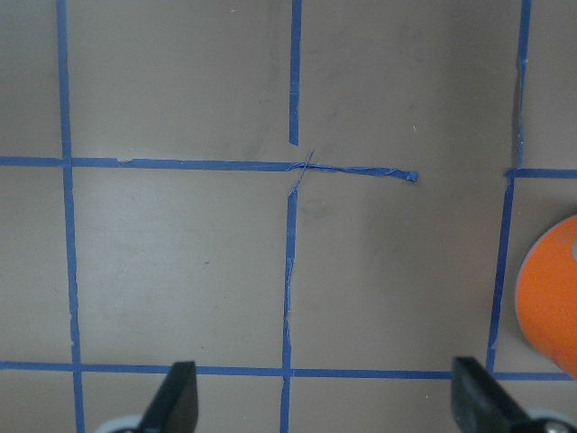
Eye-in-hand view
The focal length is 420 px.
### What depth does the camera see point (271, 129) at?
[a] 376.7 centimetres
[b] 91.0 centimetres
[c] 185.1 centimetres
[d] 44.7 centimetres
[d]

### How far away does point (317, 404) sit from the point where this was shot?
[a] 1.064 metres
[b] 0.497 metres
[b]

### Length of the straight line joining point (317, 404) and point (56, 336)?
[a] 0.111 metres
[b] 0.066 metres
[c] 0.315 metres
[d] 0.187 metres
[c]

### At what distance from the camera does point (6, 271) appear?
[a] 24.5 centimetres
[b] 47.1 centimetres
[b]

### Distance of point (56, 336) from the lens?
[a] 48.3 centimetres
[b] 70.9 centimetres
[a]

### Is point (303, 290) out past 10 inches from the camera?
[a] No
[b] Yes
[b]

